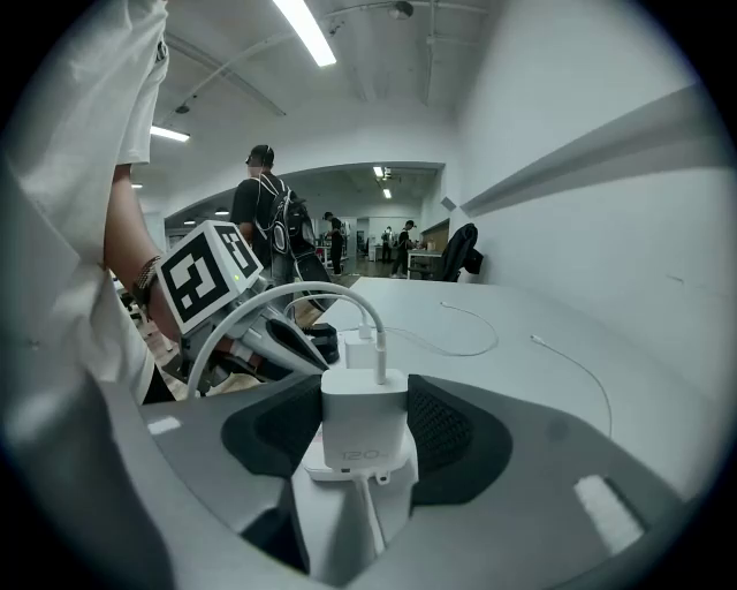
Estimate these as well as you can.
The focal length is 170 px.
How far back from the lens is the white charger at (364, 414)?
9.0 centimetres.
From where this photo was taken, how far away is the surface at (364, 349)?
18.5 centimetres.
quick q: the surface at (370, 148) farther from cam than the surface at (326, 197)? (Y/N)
N.
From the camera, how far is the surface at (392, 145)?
217.9 centimetres.
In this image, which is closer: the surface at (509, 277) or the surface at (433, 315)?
The surface at (433, 315).
